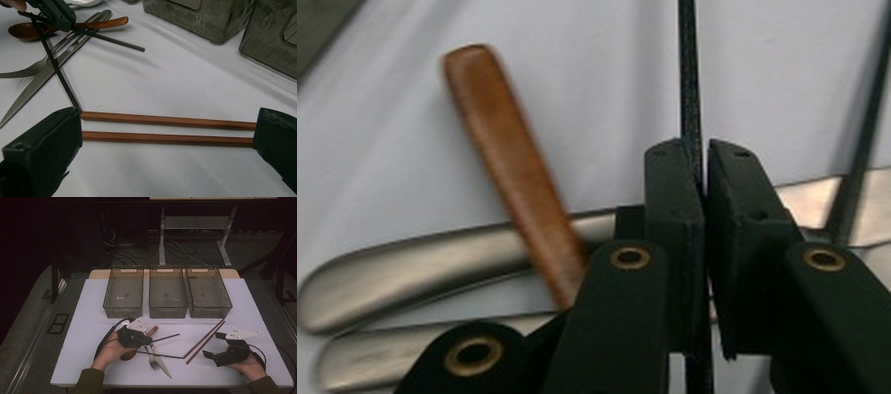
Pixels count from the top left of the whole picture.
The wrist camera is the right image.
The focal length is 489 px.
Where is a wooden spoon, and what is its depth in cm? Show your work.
Location: (508, 160)
Edge pixels: (495, 186), (544, 164)
Apparent size = √((544 − 495)² + (186 − 164)²) = 54 px
Physical size ≈ 1.3 cm
Depth = focal length × physical size / apparent size = 489 × 1.3 / 54 = 11.8 cm
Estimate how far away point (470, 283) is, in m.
0.120
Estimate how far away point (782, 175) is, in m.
0.141
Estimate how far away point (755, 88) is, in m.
0.154
